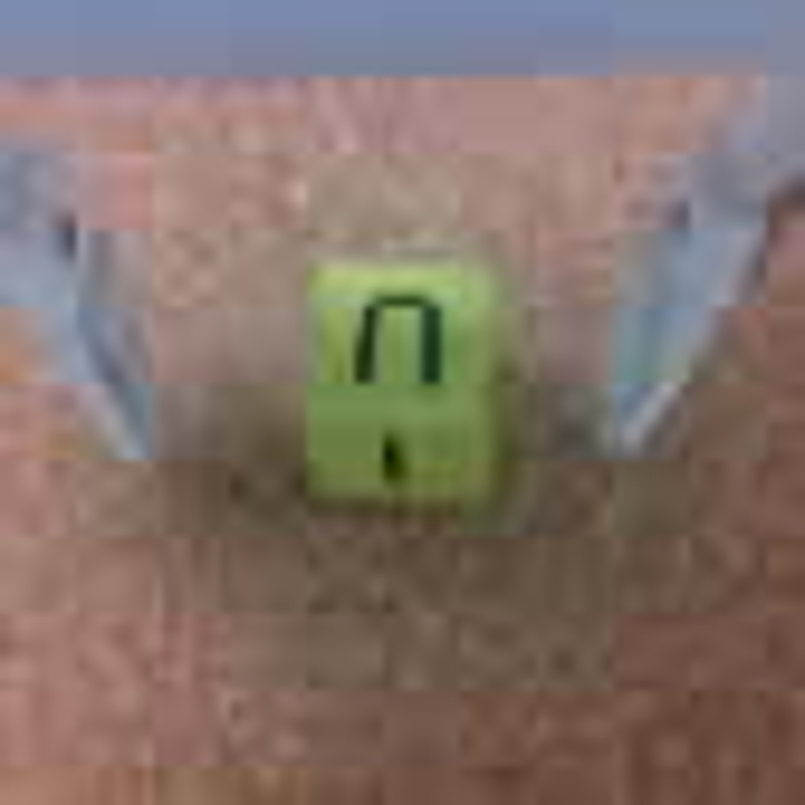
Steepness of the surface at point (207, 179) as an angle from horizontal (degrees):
0
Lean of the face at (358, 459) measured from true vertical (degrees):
1
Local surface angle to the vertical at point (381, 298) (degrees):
86
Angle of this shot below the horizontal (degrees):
60
